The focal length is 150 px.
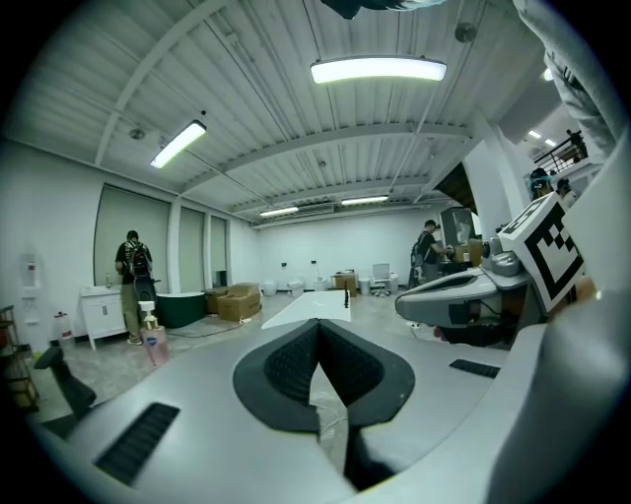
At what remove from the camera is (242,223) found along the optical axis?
4.975 meters

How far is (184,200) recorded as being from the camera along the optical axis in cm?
283.4

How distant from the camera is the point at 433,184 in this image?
292.0cm

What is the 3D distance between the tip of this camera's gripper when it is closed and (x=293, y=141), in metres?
2.481

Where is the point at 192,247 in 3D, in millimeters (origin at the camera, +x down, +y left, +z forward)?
(-5, 3149, 3156)

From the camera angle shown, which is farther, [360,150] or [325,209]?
[325,209]

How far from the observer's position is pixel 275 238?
554.0 cm

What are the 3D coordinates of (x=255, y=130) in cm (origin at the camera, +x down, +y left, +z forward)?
(-162.5, 84.1, 166.1)

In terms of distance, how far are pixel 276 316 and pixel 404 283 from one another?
440.4 cm

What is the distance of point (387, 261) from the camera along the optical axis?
4537mm

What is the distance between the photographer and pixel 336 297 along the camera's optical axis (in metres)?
2.118

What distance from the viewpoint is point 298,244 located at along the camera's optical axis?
5.319m

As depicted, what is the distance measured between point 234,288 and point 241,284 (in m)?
0.181

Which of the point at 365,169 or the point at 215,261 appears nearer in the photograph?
the point at 365,169

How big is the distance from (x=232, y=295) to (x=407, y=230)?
527.0 cm

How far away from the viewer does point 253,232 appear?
18.569 feet

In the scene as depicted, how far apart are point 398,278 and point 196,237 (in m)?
6.019

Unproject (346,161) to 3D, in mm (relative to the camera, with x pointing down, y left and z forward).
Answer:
(-1656, -570, 2613)

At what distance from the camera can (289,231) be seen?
17.794ft

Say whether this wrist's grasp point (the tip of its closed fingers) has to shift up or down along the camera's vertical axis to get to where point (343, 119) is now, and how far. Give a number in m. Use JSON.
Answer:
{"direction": "up", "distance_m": 1.777}

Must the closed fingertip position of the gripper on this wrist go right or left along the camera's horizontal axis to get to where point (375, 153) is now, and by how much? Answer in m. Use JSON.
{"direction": "right", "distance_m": 1.042}

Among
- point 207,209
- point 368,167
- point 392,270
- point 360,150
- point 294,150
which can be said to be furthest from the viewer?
point 392,270

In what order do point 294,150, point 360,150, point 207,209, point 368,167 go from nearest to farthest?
point 294,150, point 360,150, point 368,167, point 207,209

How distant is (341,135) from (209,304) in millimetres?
4088

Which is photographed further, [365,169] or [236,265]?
[236,265]

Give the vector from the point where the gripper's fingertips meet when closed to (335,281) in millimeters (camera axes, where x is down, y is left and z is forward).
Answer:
(886, -523, 4012)

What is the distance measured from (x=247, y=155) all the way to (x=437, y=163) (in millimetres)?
3636
